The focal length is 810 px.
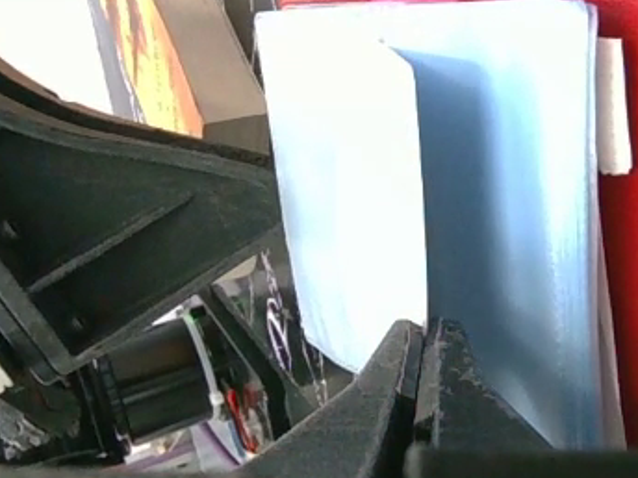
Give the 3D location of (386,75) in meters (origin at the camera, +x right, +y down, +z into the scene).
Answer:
(0.013, -0.031, 0.153)

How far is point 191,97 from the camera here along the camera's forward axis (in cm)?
27.7

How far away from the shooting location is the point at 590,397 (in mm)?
117

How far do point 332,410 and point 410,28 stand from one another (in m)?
0.08

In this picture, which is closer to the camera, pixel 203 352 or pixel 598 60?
pixel 598 60

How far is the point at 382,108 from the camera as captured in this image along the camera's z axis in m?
0.16

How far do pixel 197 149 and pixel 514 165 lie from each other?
12.5 cm

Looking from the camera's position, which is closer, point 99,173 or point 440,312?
point 440,312

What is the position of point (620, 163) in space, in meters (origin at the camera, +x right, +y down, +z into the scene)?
(0.042, -0.011, 0.107)

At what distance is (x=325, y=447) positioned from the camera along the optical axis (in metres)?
0.09

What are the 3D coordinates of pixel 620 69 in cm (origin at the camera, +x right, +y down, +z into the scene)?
(4.0, -2.3, 10.3)

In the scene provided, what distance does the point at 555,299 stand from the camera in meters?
0.12

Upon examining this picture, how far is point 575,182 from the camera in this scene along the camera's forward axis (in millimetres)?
110

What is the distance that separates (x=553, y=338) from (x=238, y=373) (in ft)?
1.12

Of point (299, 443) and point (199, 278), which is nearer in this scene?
point (299, 443)

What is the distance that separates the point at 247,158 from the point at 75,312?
6.2 cm

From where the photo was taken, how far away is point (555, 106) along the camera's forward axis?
11.1cm

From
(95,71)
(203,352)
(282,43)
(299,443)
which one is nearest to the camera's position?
(299,443)

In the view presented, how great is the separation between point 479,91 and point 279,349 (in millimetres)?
252

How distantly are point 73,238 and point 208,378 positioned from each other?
0.795ft

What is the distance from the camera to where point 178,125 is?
325 millimetres

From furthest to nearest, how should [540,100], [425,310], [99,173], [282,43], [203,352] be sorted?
1. [203,352]
2. [99,173]
3. [282,43]
4. [425,310]
5. [540,100]

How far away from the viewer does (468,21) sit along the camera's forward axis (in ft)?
0.42
